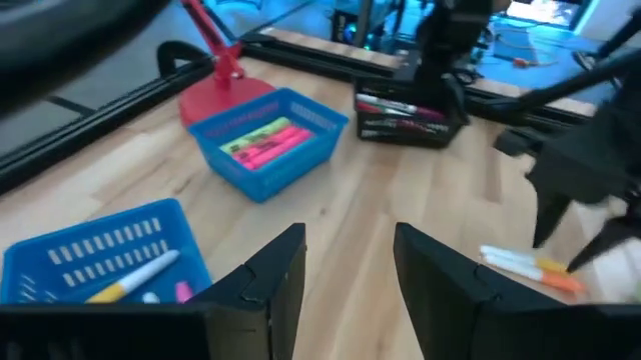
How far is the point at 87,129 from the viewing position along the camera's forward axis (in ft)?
1.273

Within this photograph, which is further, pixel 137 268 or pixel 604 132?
pixel 137 268

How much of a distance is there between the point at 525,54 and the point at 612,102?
141.02 inches

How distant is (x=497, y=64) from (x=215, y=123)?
3269 mm

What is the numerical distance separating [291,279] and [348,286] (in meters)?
0.221

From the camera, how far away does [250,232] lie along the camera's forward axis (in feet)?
1.047

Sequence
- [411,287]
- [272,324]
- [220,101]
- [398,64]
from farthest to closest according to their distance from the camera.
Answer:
[398,64] > [220,101] > [411,287] > [272,324]

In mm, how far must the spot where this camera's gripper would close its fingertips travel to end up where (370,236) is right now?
227

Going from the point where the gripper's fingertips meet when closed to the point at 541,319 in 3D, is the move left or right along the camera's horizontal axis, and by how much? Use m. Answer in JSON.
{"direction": "right", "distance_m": 0.021}

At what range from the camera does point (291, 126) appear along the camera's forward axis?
1.425 ft

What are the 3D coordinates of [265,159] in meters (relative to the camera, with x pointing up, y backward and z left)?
(0.028, -0.380, 0.066)

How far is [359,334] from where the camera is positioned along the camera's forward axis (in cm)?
25.5

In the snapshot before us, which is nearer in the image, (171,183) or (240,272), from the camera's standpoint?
(240,272)

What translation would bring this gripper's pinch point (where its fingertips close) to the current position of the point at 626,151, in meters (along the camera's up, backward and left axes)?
(0.039, -0.096, -0.184)

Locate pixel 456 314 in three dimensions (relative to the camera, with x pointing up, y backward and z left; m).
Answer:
(-0.027, -0.067, -0.028)

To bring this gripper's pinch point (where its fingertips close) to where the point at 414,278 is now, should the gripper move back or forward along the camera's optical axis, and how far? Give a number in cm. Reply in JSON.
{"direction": "back", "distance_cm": 2.1}

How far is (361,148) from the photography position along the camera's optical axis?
0.443 metres

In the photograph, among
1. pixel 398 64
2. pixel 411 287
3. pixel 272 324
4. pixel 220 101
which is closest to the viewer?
pixel 272 324

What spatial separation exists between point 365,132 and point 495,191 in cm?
18.2

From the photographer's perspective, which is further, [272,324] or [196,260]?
[196,260]

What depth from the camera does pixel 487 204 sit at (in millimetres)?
384

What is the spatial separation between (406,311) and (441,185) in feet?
0.599

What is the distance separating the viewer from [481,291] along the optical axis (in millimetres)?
63

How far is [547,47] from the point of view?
334.1 centimetres

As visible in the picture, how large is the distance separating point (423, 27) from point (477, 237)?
0.358m

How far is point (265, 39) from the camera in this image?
2.191 feet

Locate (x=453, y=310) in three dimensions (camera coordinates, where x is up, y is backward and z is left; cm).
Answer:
(-2.7, -6.9, -2.8)
